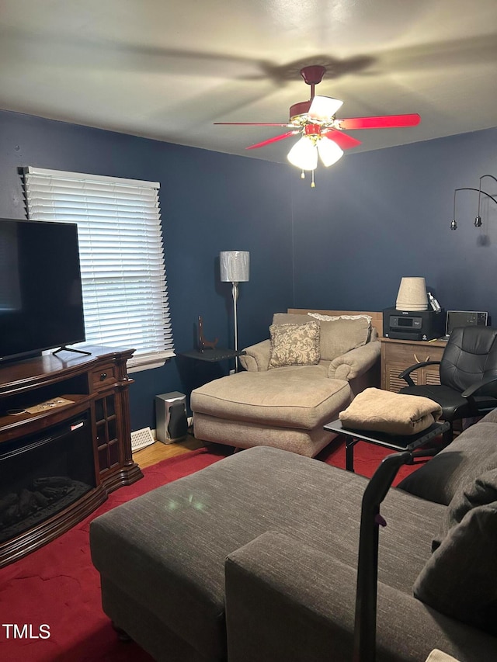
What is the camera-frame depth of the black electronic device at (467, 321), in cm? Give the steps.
Edges: (445, 322), (489, 322)
True size parallel to the image plane ≈ 35.7 cm
Size in pixels = 489 - 445 = 44 px
Focal length ≈ 490 px
Distance from the camera = focal length * true size / size in pixels = 490 * 35.7 / 44 = 397.6 cm
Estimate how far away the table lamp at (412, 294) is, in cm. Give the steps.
Edges: (411, 276), (411, 311)
True size parallel to the image plane ≈ 29.1 cm
Size in pixels = 311 - 276 = 35 px
Distance from the camera = focal length * true size / size in pixels = 490 * 29.1 / 35 = 407.4 cm
